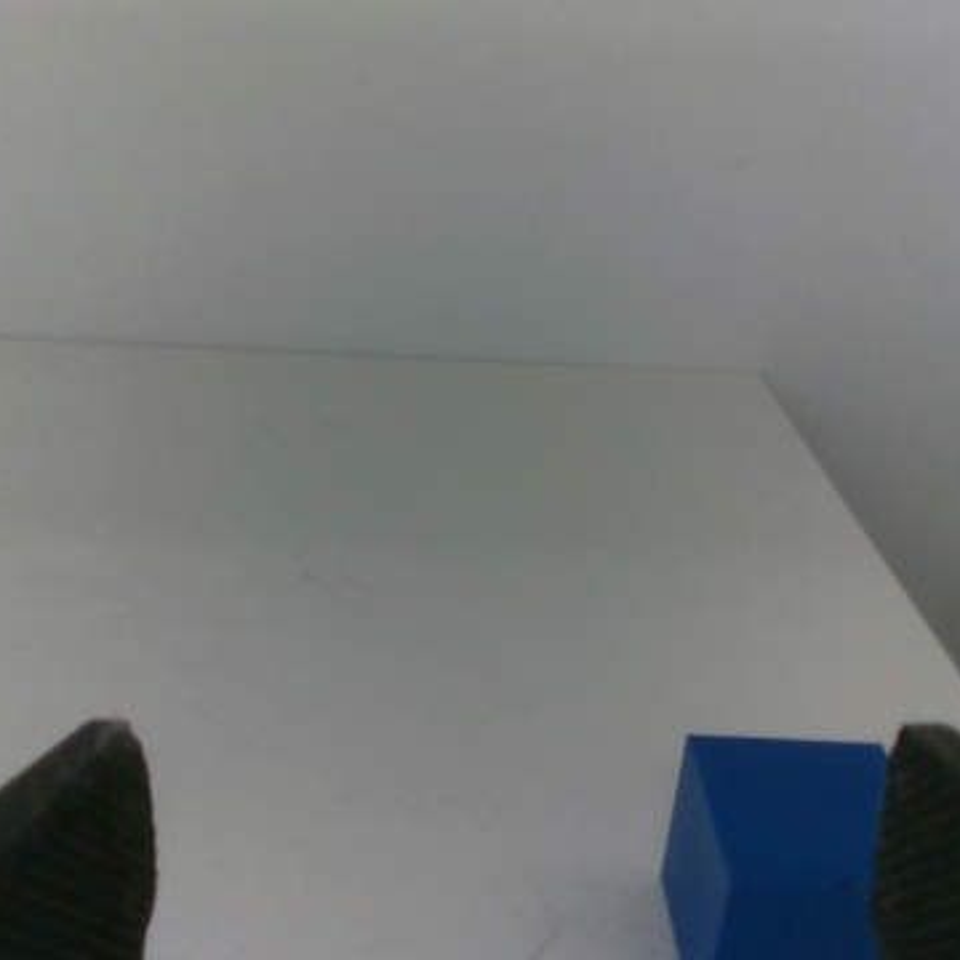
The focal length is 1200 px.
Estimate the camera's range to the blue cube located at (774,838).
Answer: Roughly 10.6 in from the viewpoint.
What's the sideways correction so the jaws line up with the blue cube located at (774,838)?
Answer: About 2.5 in right, I think.
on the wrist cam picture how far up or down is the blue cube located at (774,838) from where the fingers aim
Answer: 3.9 in down in the wrist view.
